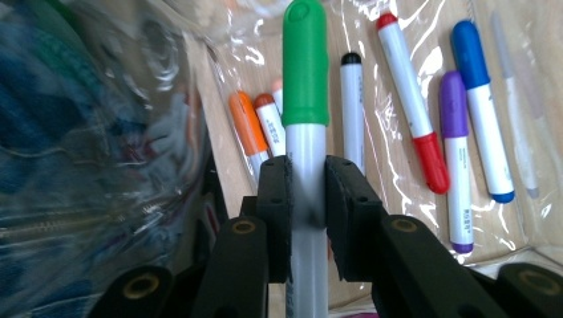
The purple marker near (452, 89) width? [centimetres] It's about 1.4 centimetres across.
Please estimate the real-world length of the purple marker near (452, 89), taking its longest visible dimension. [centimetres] 13.4 centimetres or so.
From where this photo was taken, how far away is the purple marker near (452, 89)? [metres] The camera is 0.201 metres from the purple marker near (452, 89).
